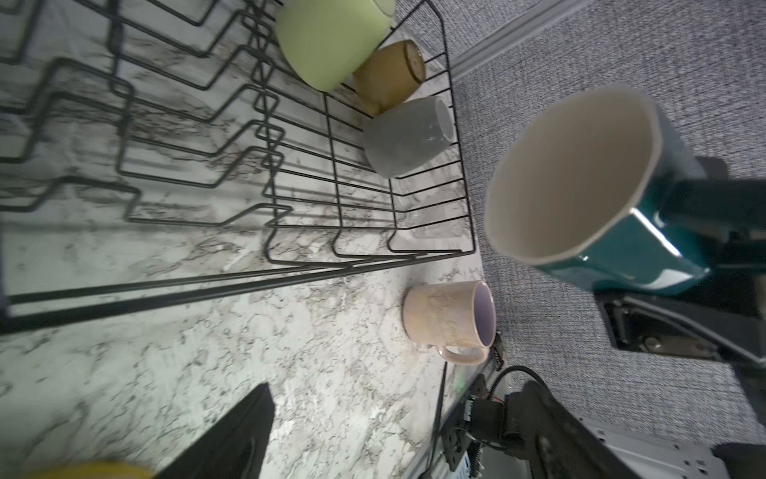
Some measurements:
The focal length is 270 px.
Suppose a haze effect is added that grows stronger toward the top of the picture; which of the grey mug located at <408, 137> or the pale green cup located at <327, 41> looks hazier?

the pale green cup

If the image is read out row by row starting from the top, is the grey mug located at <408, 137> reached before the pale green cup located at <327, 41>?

no

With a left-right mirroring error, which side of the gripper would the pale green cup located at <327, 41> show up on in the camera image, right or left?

right

